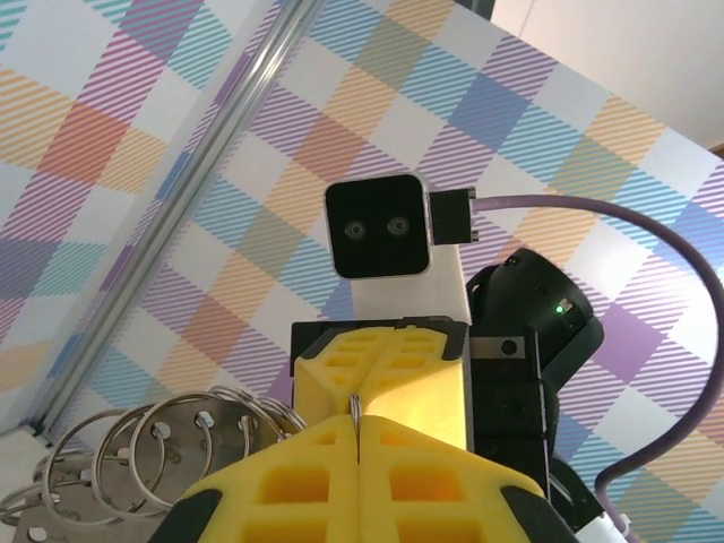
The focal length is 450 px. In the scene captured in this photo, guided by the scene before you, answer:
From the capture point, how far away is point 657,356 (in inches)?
25.08

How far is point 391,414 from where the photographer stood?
0.349ft

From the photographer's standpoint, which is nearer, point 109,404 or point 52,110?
point 52,110

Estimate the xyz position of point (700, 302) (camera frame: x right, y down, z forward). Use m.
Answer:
(0.491, 0.042, 0.625)

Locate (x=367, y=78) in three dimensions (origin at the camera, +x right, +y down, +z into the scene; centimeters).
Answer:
(1.8, -30.1, 68.6)

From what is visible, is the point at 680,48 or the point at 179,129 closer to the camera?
the point at 179,129

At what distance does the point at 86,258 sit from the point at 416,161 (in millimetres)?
506

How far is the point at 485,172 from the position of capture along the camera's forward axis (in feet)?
2.177

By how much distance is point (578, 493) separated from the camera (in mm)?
248

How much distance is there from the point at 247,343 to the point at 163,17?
471 millimetres

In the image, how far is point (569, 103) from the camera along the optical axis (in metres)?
0.640

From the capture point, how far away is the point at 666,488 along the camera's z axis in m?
0.642

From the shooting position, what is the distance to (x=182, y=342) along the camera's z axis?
750 millimetres

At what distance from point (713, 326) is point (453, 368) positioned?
699 mm

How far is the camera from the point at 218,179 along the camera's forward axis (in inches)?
28.75

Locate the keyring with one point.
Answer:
(354,410)

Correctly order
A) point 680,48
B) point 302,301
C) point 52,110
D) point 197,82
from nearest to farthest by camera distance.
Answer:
point 52,110, point 197,82, point 302,301, point 680,48

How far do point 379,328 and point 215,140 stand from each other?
0.627 m
